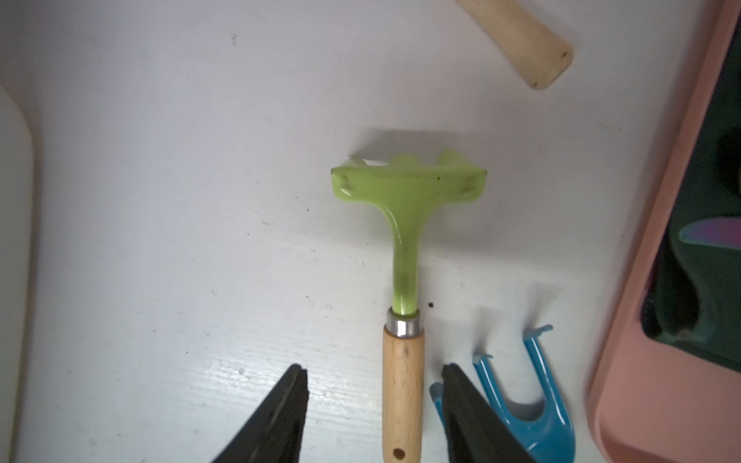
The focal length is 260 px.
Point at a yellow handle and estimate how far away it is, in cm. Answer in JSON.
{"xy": [402, 349], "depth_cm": 13.3}
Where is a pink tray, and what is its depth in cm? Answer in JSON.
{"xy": [665, 399], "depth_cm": 15.2}
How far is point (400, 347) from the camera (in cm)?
13.3
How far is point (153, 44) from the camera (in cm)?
15.3
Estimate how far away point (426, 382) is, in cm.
16.3
